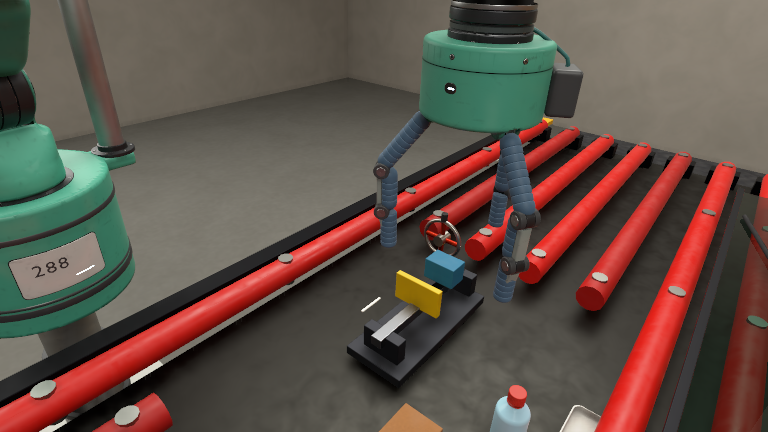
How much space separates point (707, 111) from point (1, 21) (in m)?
5.108

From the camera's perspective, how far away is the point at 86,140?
14.036 feet

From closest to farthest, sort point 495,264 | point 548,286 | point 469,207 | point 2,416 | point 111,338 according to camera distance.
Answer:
1. point 2,416
2. point 111,338
3. point 548,286
4. point 495,264
5. point 469,207

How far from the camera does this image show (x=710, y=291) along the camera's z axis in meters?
1.004

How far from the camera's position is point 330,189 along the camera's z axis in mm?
3556

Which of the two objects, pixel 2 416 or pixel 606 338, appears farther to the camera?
pixel 606 338

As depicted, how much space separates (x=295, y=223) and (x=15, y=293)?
88.51 inches

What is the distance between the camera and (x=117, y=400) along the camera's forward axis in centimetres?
85.3

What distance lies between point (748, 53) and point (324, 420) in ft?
15.796

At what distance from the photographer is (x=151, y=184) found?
352.1cm

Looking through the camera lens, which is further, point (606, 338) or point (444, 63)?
point (606, 338)

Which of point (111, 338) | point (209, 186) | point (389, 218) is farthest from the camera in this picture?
point (209, 186)

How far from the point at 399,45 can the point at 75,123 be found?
3.907 meters

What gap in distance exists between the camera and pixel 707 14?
398.9 cm

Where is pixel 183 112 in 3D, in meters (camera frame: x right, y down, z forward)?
(-2.253, -1.163, 5.101)

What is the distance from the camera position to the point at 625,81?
4.582 m

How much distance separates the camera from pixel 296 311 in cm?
108.5

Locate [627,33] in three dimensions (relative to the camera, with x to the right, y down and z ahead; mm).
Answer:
(2372, -1778, 4422)

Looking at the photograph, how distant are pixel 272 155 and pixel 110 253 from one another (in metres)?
3.251

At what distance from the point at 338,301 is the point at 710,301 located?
826 millimetres

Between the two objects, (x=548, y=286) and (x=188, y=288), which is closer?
(x=188, y=288)

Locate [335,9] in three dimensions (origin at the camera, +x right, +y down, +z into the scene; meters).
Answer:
(-0.674, -2.869, 6.305)

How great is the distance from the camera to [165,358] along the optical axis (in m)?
2.021
